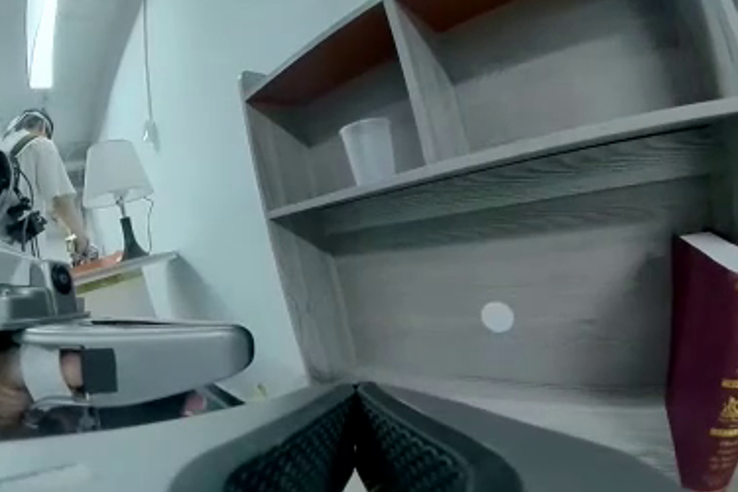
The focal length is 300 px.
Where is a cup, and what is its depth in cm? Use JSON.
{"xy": [365, 148], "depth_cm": 36.3}
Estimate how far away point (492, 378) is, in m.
0.44
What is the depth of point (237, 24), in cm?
68.2
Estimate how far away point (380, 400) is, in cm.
9.4
